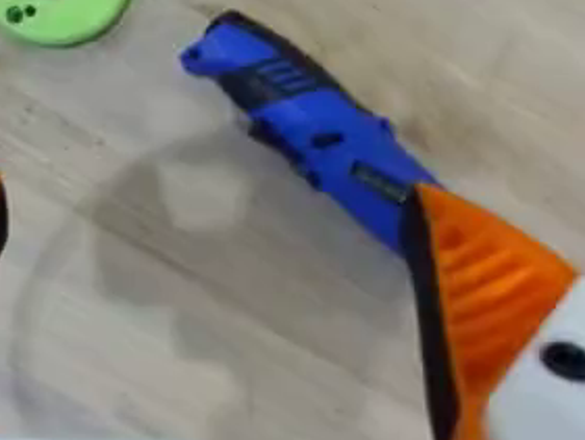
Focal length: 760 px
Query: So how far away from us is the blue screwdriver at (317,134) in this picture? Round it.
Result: 16 inches, roughly.
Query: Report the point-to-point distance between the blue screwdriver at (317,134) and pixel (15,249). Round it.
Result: Roughly 7 inches in a straight line.
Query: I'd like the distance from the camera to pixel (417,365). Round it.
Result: Looks like 19 inches.
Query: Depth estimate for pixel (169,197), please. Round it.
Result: 17 inches or so.
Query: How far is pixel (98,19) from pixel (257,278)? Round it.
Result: Looks like 7 inches.
